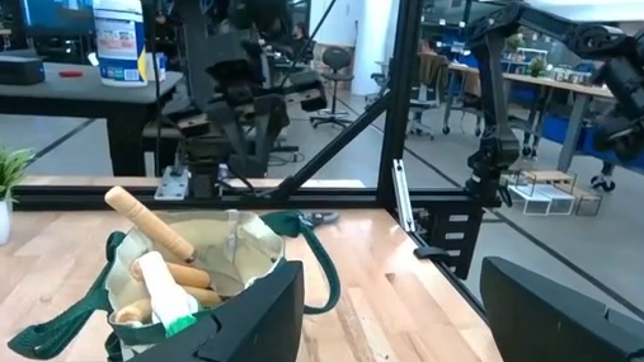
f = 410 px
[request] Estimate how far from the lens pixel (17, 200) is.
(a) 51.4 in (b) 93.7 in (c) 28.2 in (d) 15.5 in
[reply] c
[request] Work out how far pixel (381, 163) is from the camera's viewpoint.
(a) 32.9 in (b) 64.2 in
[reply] a
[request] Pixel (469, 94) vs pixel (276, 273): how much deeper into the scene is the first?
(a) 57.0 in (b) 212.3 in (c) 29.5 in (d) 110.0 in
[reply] b
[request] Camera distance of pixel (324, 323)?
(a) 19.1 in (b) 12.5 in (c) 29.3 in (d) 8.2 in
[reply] a
